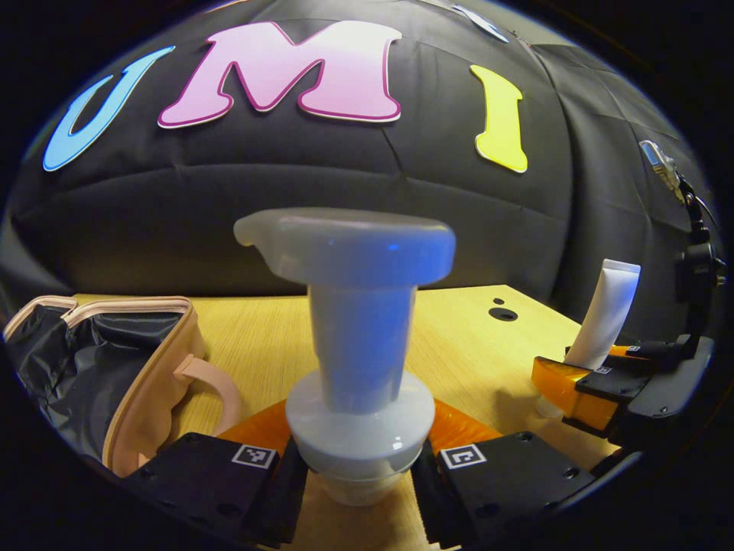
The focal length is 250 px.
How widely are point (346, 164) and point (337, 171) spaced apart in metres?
0.017

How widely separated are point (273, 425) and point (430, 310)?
0.354 m

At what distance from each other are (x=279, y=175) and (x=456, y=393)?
372 millimetres

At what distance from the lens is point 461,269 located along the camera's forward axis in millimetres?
486

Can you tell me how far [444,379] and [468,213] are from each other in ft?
1.076

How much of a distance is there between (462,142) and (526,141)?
0.669ft

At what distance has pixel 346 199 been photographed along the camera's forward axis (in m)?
0.347

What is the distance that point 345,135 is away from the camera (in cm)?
29.5

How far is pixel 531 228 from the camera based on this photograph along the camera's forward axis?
0.482 metres

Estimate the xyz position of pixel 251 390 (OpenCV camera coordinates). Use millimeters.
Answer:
(-117, 131, 205)

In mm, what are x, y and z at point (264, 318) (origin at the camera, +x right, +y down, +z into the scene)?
(-155, 74, 350)

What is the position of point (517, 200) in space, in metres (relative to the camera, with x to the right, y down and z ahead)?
(0.318, -0.184, 0.433)

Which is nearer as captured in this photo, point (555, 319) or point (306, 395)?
point (306, 395)

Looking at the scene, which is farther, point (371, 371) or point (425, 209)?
point (425, 209)

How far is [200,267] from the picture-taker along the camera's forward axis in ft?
1.136

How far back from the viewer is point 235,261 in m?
0.359

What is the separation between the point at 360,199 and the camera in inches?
13.90

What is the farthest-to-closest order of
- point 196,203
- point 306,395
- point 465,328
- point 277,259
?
point 465,328, point 196,203, point 306,395, point 277,259

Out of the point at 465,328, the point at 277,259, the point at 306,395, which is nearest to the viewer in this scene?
the point at 277,259

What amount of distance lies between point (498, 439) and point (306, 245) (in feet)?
0.327

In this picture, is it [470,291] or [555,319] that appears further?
[470,291]

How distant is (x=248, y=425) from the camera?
0.275 feet

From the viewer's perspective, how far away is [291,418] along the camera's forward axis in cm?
7.1
